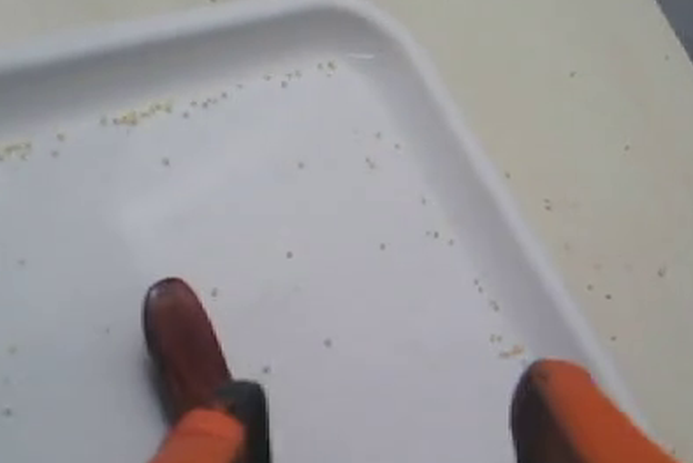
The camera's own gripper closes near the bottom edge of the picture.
Relative to my fingers, the spoon seen at <185, 331> is on my left.
Right now, the tray seen at <357, 171> is 131 mm from the gripper tips.
The depth of the spoon seen at <185, 331> is 189 mm.
